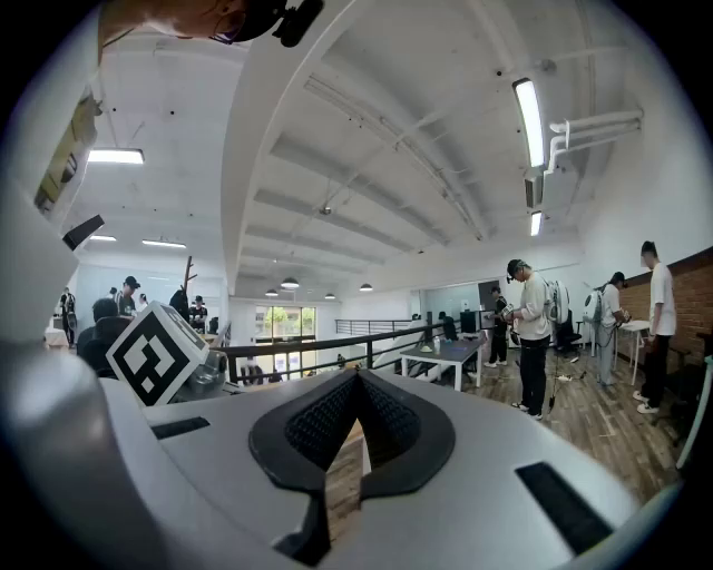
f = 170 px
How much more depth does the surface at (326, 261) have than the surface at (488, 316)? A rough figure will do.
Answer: About 3.0 metres
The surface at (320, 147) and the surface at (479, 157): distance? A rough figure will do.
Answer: About 2.4 metres
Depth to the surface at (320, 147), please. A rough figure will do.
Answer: About 2.0 metres
